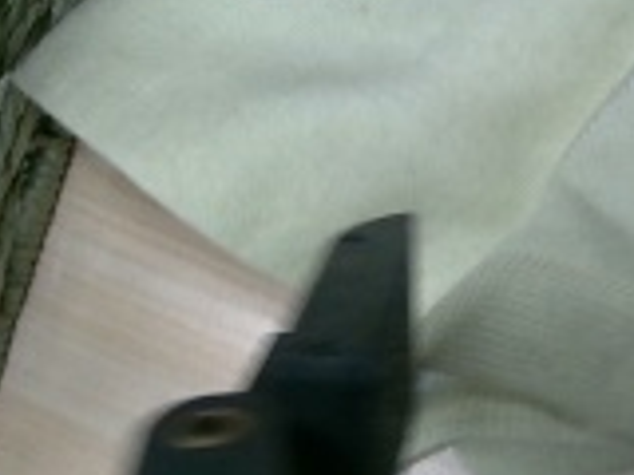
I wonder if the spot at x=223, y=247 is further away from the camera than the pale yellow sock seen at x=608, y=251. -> Yes
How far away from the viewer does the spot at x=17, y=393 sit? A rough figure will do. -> 20 cm
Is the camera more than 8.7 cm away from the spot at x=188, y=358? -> Yes
